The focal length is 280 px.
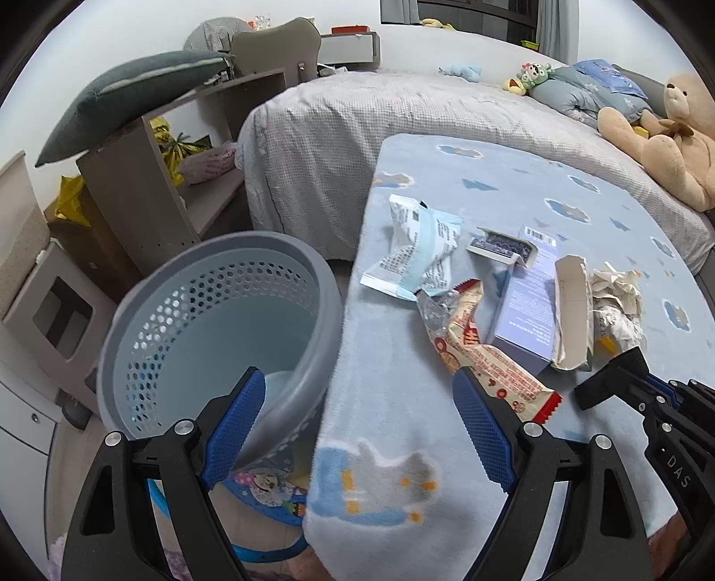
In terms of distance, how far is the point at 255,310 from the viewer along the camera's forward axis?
1.187 ft

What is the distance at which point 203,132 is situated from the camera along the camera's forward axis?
1.24 m

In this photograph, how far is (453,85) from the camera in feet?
2.62

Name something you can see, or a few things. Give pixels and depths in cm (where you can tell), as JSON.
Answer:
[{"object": "shelf", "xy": [148, 179], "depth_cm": 39.4}, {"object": "grey perforated basket", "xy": [215, 286], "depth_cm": 32.6}, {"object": "teddy bear", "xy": [662, 139]}, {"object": "band", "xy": [612, 380]}]

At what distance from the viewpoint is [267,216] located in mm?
691

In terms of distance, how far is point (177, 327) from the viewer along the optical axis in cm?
30.8

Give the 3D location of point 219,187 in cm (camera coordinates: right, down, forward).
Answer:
(-41.5, -34.9, 68.9)

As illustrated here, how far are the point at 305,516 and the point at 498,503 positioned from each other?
116 mm

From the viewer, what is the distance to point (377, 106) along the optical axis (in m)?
0.47

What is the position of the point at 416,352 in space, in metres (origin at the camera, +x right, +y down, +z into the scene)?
(0.040, 0.033, 0.188)

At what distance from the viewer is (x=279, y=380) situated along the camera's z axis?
0.44 meters

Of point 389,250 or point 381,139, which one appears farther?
point 381,139

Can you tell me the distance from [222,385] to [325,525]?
34.4 centimetres

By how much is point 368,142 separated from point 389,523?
0.61 metres

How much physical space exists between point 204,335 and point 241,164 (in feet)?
1.54

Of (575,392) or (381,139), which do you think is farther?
(381,139)

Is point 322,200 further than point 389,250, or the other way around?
point 322,200

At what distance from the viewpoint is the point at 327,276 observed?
0.23m
